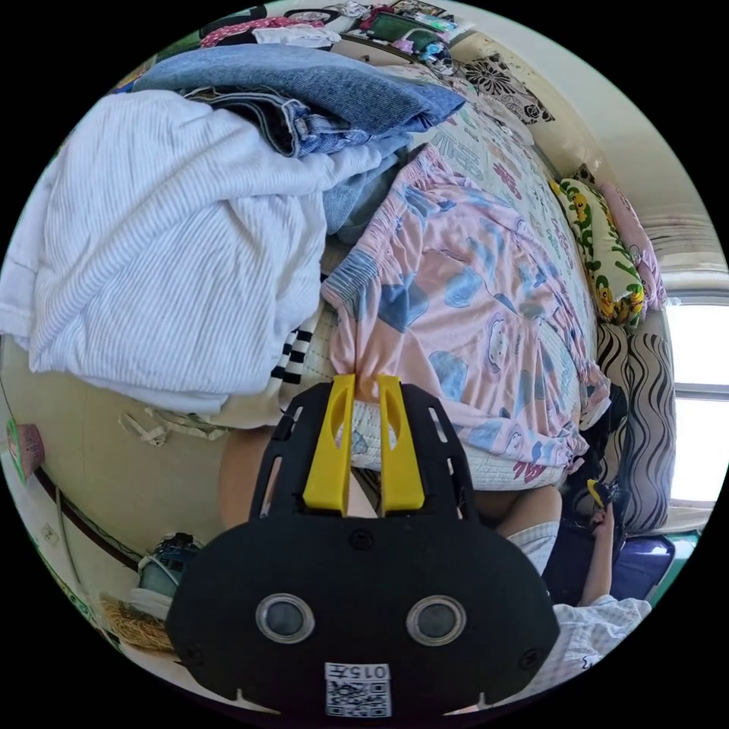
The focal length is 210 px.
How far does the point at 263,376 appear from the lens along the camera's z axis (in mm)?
88

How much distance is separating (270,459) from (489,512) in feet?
1.970

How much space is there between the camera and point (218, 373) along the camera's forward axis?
0.069 meters

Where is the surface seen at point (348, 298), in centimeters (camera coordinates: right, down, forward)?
(-1.3, -5.1, 13.9)

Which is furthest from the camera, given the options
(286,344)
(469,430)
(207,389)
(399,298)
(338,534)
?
(469,430)

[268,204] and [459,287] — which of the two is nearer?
[268,204]

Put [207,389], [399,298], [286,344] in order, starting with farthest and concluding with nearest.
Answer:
[399,298] → [286,344] → [207,389]

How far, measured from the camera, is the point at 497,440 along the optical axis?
226 mm

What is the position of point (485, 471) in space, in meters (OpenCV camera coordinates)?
(0.156, 0.130, 0.238)

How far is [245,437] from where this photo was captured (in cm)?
13.3

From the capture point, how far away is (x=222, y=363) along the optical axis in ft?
0.229

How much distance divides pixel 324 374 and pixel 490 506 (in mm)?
560

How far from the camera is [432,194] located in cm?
16.9

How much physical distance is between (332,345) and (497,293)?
0.693ft

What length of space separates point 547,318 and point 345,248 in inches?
14.19

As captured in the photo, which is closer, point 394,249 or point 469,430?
point 394,249

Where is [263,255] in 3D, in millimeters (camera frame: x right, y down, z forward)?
(-41, -46, 71)

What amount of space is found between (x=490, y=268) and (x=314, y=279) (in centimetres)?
23.1

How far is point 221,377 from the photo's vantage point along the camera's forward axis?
7.0 cm

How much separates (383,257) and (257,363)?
12.2 centimetres

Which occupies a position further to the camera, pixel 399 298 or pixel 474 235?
pixel 474 235

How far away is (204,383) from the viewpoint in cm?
6.6

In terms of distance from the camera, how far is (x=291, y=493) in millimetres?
61
